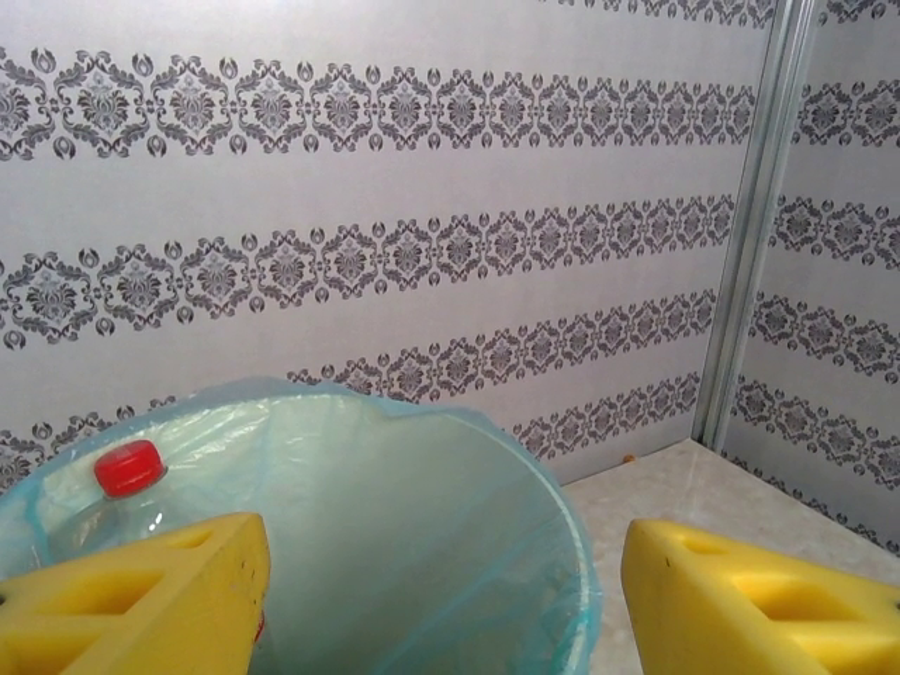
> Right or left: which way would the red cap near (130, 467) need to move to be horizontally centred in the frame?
Right
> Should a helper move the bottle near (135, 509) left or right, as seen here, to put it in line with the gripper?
Right
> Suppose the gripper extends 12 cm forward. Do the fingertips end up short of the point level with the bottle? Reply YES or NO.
YES
